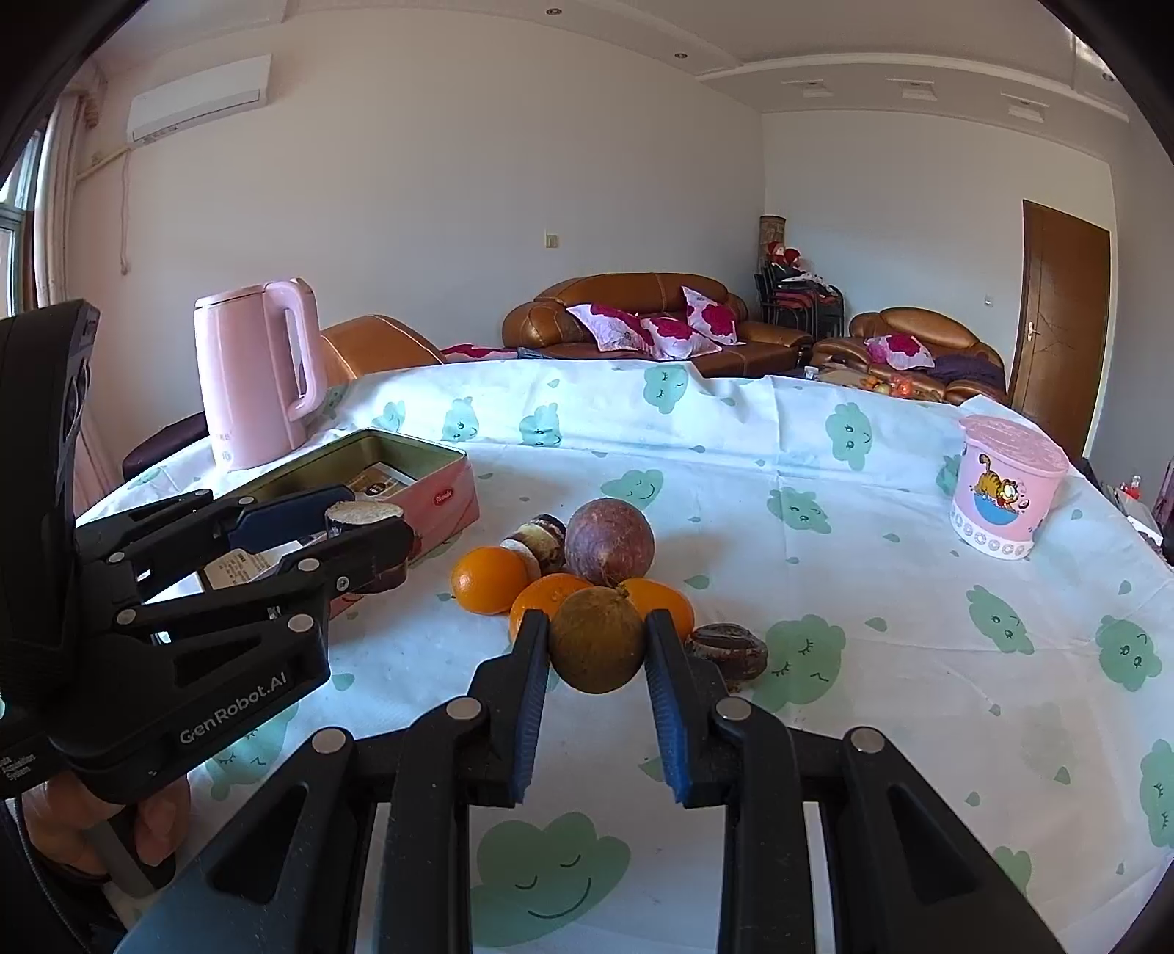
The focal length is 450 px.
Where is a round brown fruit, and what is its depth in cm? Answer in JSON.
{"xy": [596, 643], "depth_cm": 10.7}
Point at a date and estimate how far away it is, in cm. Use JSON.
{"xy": [727, 650], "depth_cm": 16.6}
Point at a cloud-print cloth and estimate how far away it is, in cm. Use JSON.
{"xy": [881, 661], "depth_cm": 18.0}
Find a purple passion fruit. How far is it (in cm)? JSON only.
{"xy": [610, 540], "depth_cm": 21.8}
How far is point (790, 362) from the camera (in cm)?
284.1
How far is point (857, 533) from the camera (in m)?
0.275
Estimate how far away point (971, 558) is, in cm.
24.0
